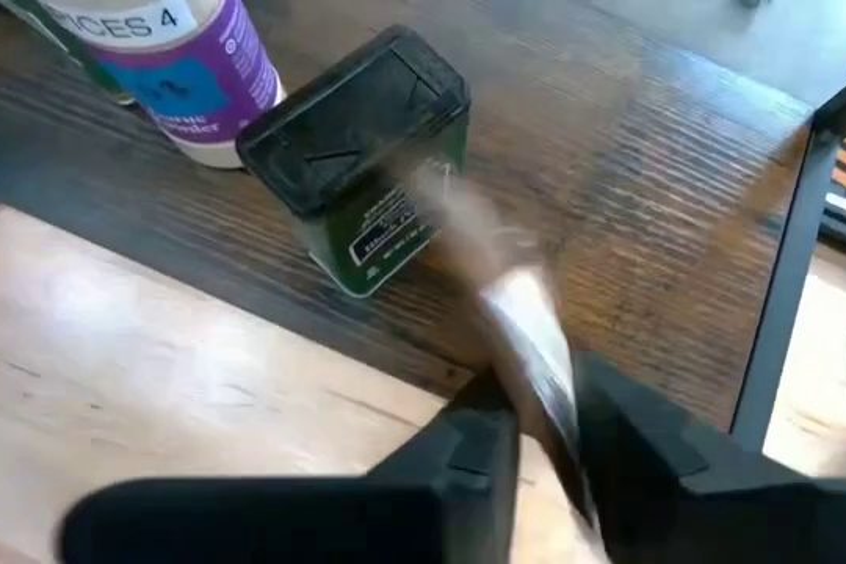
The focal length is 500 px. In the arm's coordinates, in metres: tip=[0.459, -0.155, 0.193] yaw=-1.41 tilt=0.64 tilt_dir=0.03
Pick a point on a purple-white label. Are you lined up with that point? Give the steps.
Purple-white label: at (204, 86)
Going straight down, the gripper lands at: (503, 394)
Error right in the picture ≈ -0.103 m
Error up in the picture ≈ 0.092 m
Picture right, in the arm's axes = (cos(yaw), sin(yaw)) = (cos(-1.41), sin(-1.41)) = (0.160, -0.987)
Picture up, in the arm's axes = (-sin(yaw), cos(yaw)) = (0.987, 0.160)
Move = error right · picture right + error up · picture up = -0.103 · (0.160, -0.987) + 0.092 · (0.987, 0.160) = (0.074, 0.116) m
New position = tip + move = (0.459, -0.155) + (0.074, 0.116) = (0.533, -0.039) m
Length of the move = √(0.074² + 0.116²) = 0.138 m
Lined up (within 0.02 m)? 0.138 ≥ 0.02, so no
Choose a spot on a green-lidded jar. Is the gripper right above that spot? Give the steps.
Green-lidded jar: at (372, 122)
Going straight down, the gripper lands at: (503, 394)
Error right in the picture ≈ -0.042 m
Error up in the picture ≈ 0.059 m
Picture right, in the arm's axes = (cos(yaw), sin(yaw)) = (cos(-1.41), sin(-1.41)) = (0.160, -0.987)
Picture up, in the arm's axes = (-sin(yaw), cos(yaw)) = (0.987, 0.160)
Move = error right · picture right + error up · picture up = -0.042 · (0.160, -0.987) + 0.059 · (0.987, 0.160) = (0.052, 0.051) m
New position = tip + move = (0.459, -0.155) + (0.052, 0.051) = (0.511, -0.104) m
Length of the move = √(0.052² + 0.051²) = 0.073 m
Lined up (within 0.02 m)? 0.073 ≥ 0.02, so no
